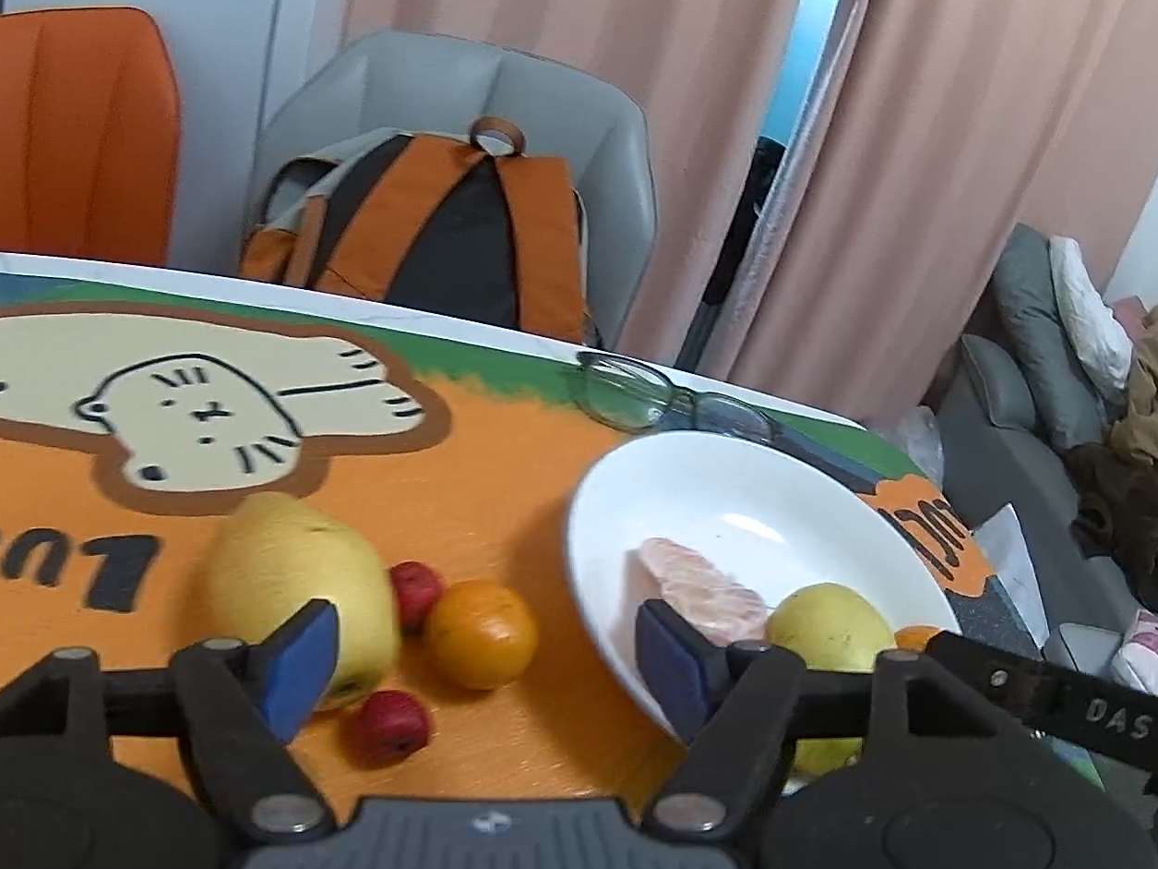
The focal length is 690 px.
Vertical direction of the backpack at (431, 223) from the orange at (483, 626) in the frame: up
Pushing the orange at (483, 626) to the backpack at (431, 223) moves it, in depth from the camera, farther
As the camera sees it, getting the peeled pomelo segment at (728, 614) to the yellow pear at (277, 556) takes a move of 15.1 centimeters left, 2.8 centimeters up and 3.7 centimeters back.
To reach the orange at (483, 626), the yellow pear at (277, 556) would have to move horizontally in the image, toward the right.
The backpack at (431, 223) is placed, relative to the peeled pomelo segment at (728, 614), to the left in this shot.
